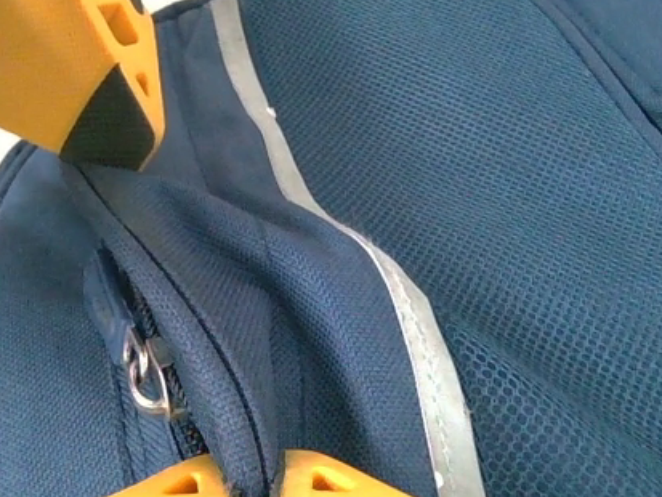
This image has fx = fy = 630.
- I'd like to know the distance between the point at (246,100) and the point at (595,178). I need it in cm.
- About 11.7cm, straight-line.
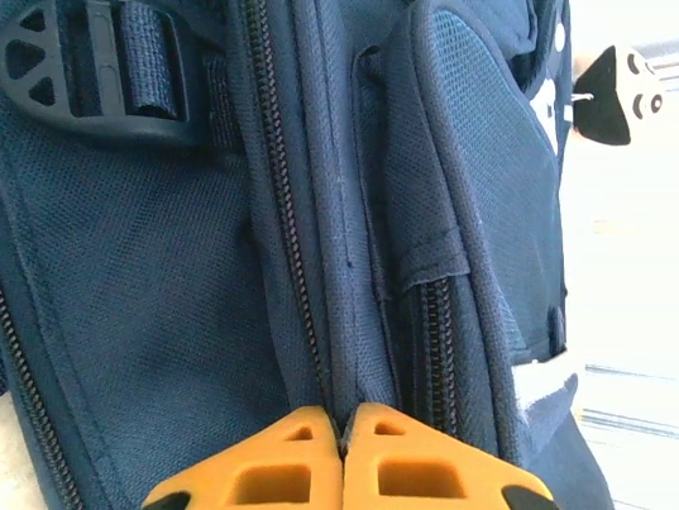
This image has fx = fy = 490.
- I'd like to know the distance between the point at (405,37) and the point at (325,85). I need it in cm.
- About 2.7cm, straight-line.
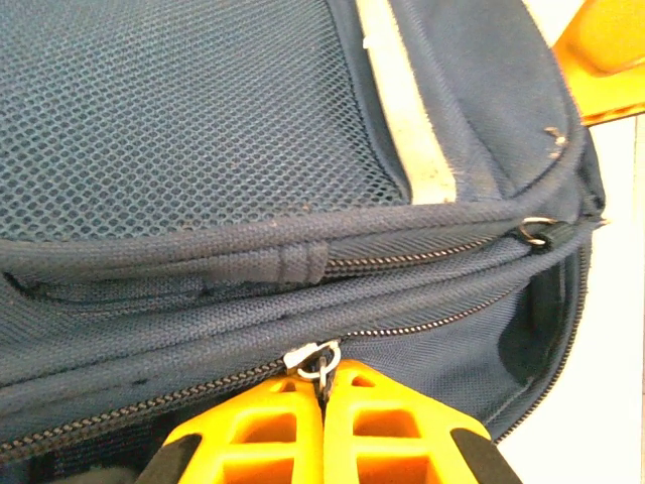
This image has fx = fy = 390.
- I'd like to know the distance between the point at (499,261) and the point at (555,114). I need it in cm.
- About 5.1cm, straight-line.
